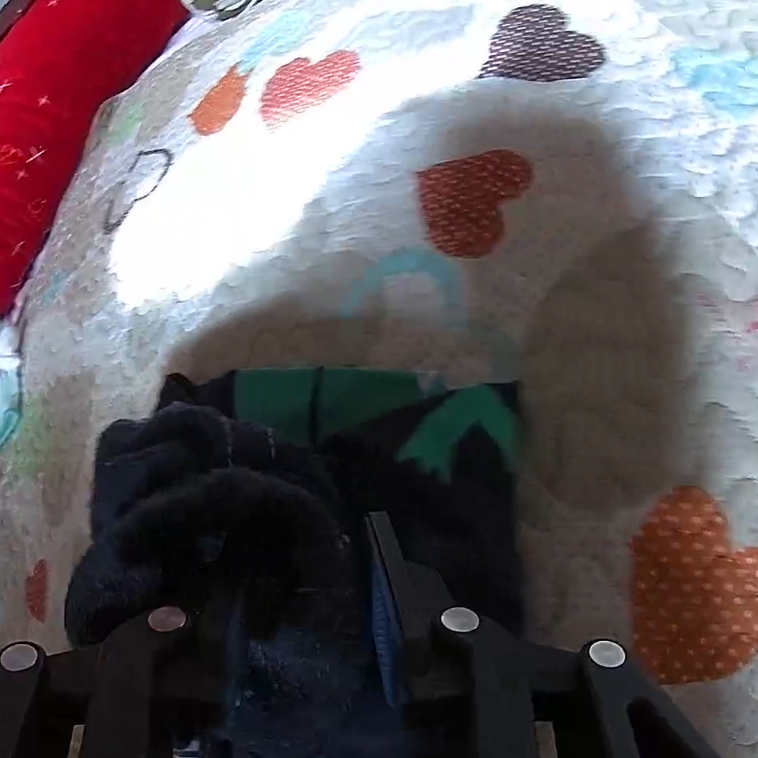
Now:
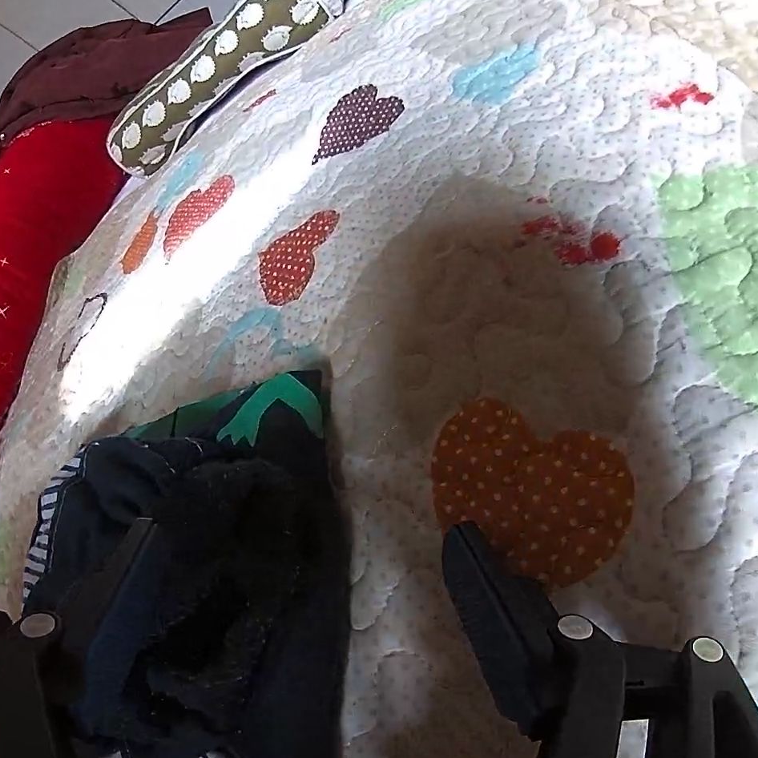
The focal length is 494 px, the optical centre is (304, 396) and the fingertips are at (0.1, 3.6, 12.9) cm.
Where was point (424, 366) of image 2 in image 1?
[646, 424]
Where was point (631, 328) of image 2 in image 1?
out of view
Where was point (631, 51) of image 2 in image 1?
out of view
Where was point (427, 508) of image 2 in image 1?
[622, 579]
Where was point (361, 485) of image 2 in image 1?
[559, 534]
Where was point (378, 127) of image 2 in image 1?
[572, 68]
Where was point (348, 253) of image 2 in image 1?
[551, 228]
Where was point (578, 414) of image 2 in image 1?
out of view
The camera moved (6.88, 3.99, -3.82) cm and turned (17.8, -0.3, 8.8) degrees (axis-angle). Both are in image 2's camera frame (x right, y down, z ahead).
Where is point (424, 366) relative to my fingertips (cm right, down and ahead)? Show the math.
Same point in image 1: (646, 424)
Lens distortion: too large to triangulate
Depth ≈ 15.6 cm
Right of the camera = (x − centre x) × depth ÷ focal length = (424 − 304) × 15.6 ÷ 494 = 3.8 cm
Down from the camera = (y − centre y) × depth ÷ focal length = (366 − 396) × 15.6 ÷ 494 = -0.9 cm
Offset = (right, down, depth) − fingertips = (3.8, -0.9, 15.6) − (0.1, 3.6, 12.9) = (3.7, -4.5, 2.7) cm
Would closing now pinch that exact spot? no
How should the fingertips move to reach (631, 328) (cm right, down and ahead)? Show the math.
Same point in image 1: out of view, so can't triangulate
Depth ≈ 11.1 cm
Right of the camera ≈ 8.8 cm
Down from the camera ≈ -1.9 cm
Offset = (right, down, depth) − fingertips = (8.8, -1.9, 11.1) − (0.1, 3.6, 12.9) = (8.7, -5.5, -1.8) cm
Would closing now pinch that exact spot? no
